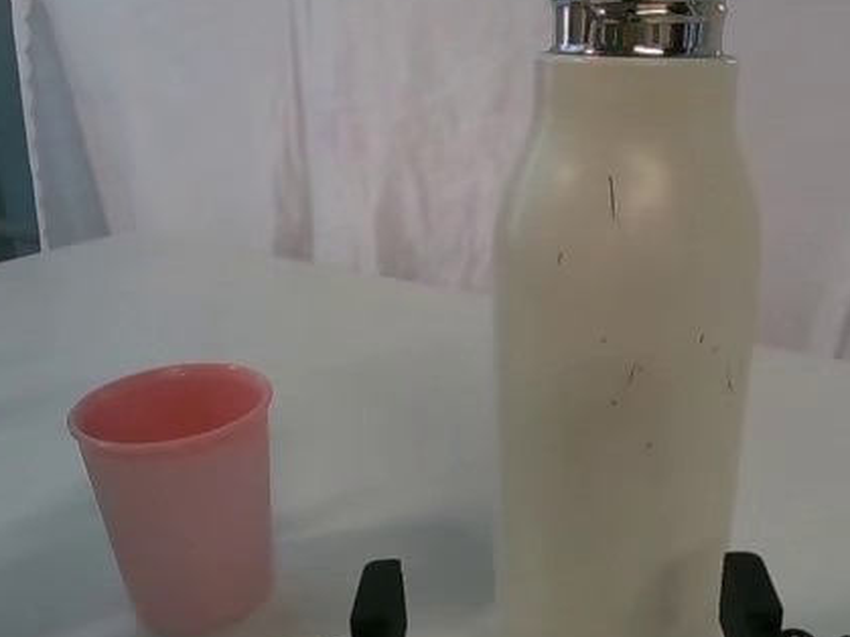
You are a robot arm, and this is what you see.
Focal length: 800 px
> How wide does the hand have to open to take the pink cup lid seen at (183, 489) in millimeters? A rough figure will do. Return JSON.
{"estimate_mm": 57}
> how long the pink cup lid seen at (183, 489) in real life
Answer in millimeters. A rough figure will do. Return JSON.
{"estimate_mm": 100}
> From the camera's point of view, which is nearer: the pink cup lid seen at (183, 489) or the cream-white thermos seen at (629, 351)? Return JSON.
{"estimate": "cream-white thermos"}
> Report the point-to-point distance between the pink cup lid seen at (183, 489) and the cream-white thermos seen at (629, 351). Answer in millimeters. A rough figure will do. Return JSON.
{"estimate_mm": 170}
